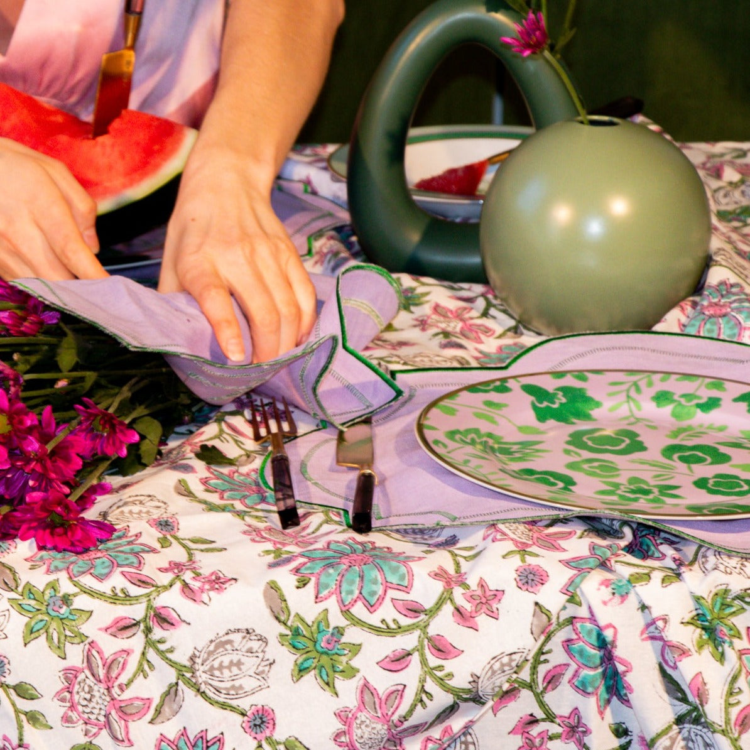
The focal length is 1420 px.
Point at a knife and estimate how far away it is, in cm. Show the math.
Position in the image: (363, 461)
Endpoints: (355, 424), (364, 533)
Apparent size = sqrt((364 - 355)^2 + (533 - 424)^2) = 109 px
Physical size ≈ 8.2 cm
Distance = focal length * physical size / apparent size = 1420 * 8.2 / 109 = 106.8 cm
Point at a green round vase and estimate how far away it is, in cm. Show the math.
Position in the image: (594, 228)
Endpoints: (483, 259), (704, 194)
Apparent size = sqrt((704 - 483)^2 + (259 - 194)^2) = 230 px
Physical size ≈ 20.0 cm
Distance = focal length * physical size / apparent size = 1420 * 20.0 / 230 = 123.5 cm
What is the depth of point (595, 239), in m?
1.217
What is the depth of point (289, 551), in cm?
99.1
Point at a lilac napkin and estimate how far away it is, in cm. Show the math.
Position in the image: (220, 378)
Endpoints: (16, 282), (399, 390)
Apparent size = sqrt((399 - 16)^2 + (390 - 282)^2) = 398 px
Physical size ≈ 31.3 cm
Distance = focal length * physical size / apparent size = 1420 * 31.3 / 398 = 111.7 cm
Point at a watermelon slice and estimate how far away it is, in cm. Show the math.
Position in the image: (456, 179)
Endpoints: (417, 189), (486, 170)
Apparent size = sqrt((486 - 417)^2 + (189 - 170)^2) = 72 px
Physical size ≈ 7.9 cm
Distance = focal length * physical size / apparent size = 1420 * 7.9 / 72 = 155.8 cm
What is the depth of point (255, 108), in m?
1.389
